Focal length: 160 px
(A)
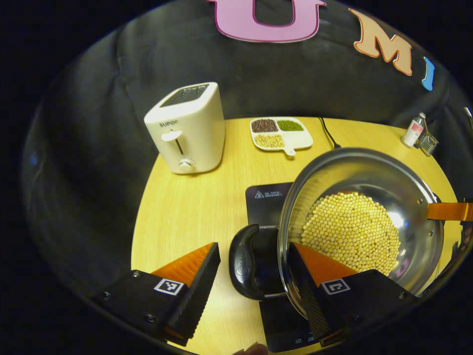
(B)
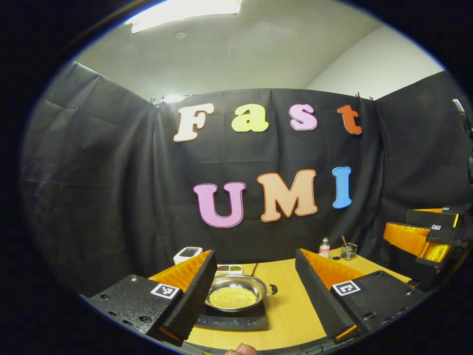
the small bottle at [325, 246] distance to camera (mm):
671
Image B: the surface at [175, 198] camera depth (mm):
908
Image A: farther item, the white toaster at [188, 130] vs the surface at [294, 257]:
white toaster at [188, 130]
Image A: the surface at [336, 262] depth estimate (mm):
85
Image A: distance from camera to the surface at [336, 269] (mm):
76
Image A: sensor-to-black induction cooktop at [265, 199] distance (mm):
220
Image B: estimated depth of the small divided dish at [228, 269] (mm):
767
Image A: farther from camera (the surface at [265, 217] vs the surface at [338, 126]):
surface at [338, 126]
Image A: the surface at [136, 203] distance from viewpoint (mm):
498
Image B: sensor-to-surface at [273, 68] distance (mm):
1420
